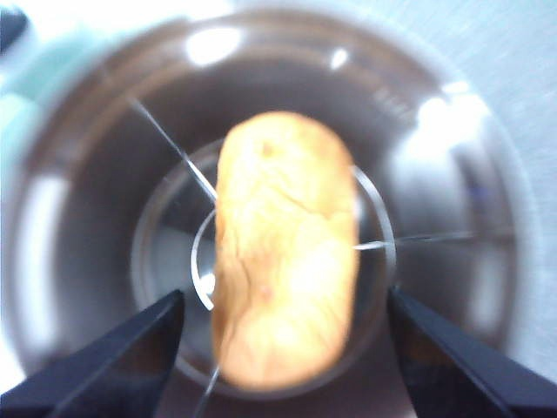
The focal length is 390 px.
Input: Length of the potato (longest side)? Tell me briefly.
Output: The physical length of the potato comes to roughly 8.8 centimeters.
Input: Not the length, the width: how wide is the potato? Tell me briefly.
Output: Measured across, the potato comes to 4.5 centimeters.
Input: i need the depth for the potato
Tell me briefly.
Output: The range from the camera to the potato is 12.0 centimeters.
